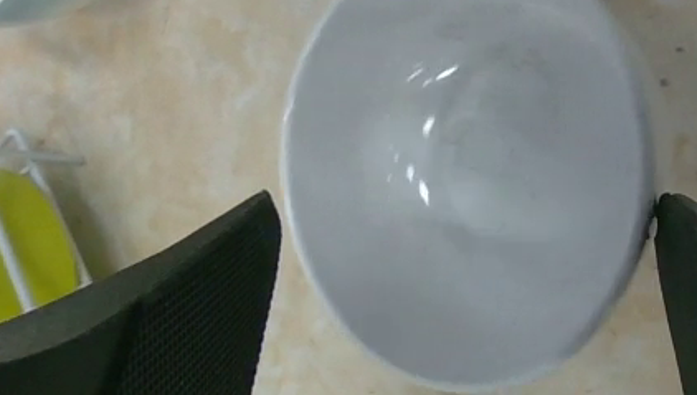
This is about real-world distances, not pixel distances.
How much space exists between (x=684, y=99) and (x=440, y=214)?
7.7 cm

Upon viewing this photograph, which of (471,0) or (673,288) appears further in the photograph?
(471,0)

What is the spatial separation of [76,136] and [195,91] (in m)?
0.08

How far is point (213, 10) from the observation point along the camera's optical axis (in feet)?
0.97

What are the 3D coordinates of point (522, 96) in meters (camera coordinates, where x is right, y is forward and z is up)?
(0.047, 0.189, 0.027)

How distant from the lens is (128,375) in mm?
90

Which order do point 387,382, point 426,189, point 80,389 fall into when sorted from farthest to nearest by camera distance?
point 387,382 → point 426,189 → point 80,389

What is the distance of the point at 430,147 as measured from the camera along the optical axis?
0.21m

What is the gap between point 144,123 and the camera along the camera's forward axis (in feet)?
1.07

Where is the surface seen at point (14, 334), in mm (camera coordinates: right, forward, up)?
(-36, 88, -15)

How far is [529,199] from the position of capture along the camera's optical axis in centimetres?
19.0

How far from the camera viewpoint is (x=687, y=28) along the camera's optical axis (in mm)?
185

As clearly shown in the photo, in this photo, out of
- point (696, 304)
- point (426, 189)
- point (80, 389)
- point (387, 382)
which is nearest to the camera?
point (80, 389)

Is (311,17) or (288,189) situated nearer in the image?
(288,189)

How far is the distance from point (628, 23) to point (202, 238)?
0.14 m

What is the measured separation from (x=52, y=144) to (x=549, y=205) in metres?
0.27

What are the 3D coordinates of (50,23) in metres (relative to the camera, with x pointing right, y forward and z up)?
(-0.142, 0.363, 0.084)

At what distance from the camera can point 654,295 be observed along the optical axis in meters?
0.20

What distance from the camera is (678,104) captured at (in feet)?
0.62

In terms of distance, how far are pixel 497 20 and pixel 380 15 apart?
32 mm

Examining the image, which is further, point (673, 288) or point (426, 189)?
point (426, 189)

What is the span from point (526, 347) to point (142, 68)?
22.2 cm

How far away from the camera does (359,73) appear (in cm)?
19.9
